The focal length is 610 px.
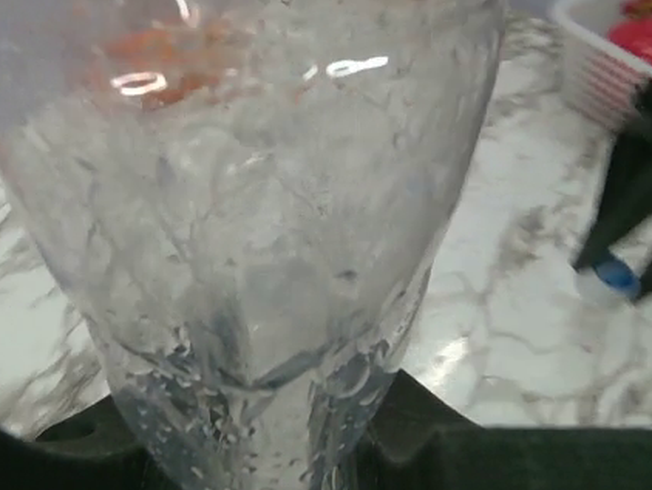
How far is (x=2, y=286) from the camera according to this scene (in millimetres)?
518

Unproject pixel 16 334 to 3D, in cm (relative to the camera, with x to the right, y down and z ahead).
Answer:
(-25.5, 7.4, 48.9)

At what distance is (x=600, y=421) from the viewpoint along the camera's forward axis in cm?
45.8

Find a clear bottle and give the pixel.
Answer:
(261,170)

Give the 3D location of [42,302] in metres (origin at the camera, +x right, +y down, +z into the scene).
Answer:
(-0.242, 0.049, 0.508)

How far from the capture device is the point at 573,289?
1.740ft

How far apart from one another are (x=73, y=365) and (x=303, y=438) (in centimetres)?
46.7

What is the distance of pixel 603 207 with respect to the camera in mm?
319

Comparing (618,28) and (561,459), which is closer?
(561,459)

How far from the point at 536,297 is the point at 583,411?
103mm

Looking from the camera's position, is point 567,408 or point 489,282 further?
point 489,282

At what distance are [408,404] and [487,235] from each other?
50.0 centimetres

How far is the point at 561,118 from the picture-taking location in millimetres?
670

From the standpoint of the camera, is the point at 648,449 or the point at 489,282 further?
the point at 489,282

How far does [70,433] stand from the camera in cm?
7.3

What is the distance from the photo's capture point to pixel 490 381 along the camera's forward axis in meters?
0.48

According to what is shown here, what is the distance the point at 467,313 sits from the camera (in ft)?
1.69

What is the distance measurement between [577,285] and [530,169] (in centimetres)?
31.5
